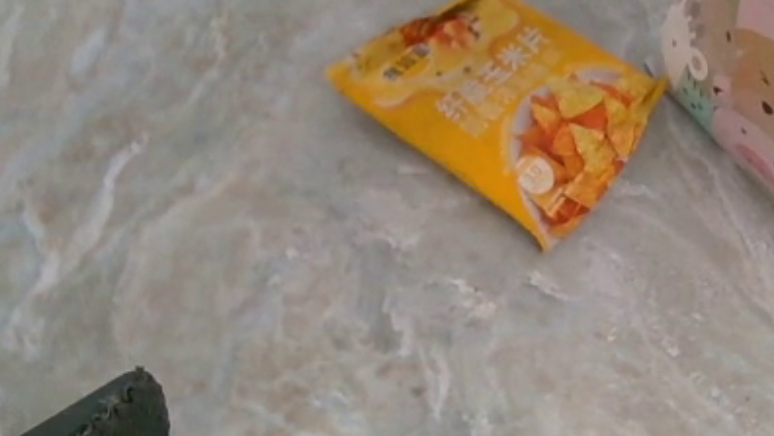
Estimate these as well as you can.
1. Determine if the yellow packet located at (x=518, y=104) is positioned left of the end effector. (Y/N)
N
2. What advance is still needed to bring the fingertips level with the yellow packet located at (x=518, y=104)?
30.1 centimetres
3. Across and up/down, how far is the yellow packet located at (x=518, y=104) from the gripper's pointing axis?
right: 1.3 centimetres; down: 9.4 centimetres
